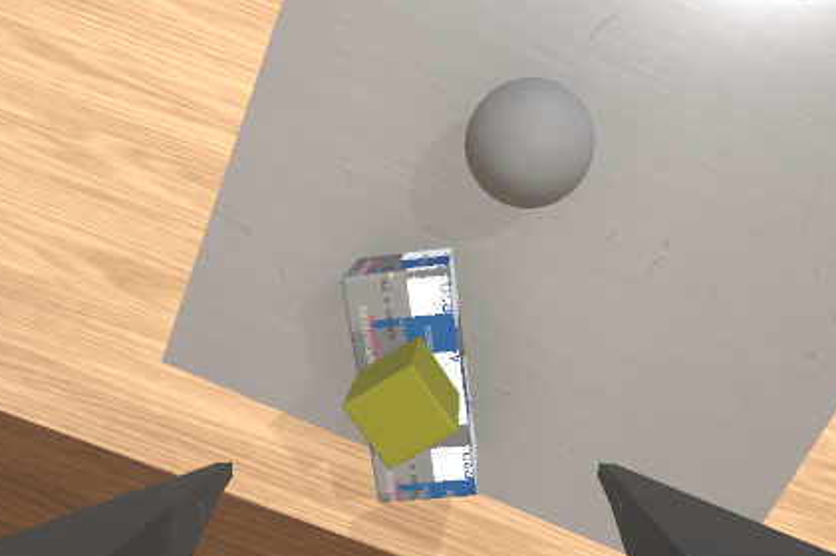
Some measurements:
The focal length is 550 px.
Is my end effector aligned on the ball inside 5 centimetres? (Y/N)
N
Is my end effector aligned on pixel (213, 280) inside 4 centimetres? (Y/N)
N
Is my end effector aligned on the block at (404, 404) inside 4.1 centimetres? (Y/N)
Y
